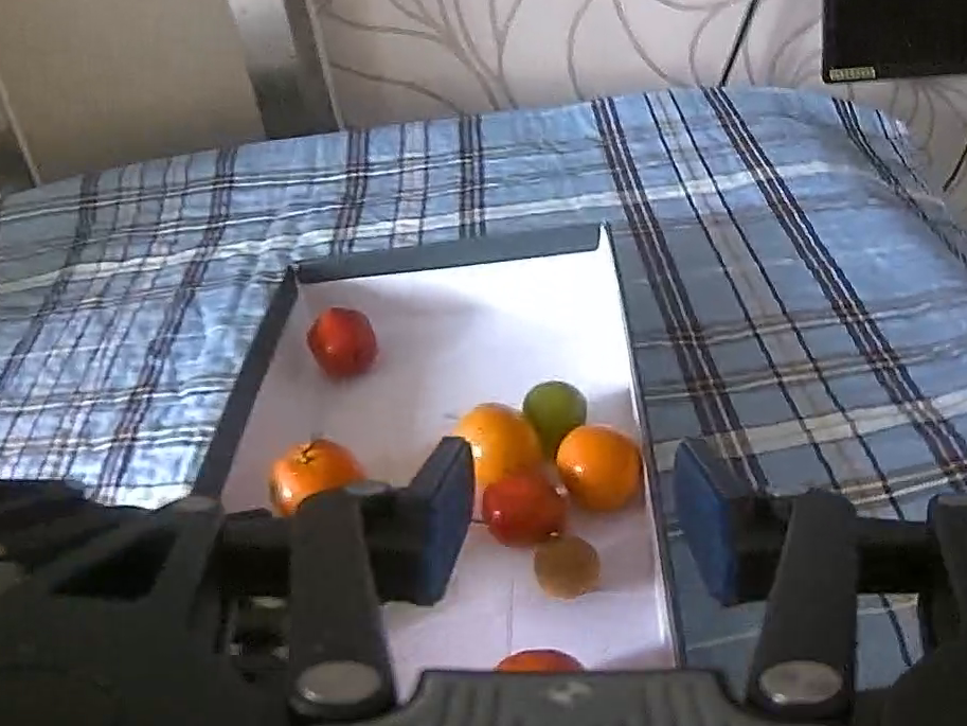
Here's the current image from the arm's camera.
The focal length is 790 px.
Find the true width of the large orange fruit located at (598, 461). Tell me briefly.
Somewhere near 1.2 inches.
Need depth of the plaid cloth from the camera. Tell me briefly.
Roughly 14.8 inches.
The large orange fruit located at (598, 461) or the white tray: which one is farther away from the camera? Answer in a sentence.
The white tray is the more distant one.
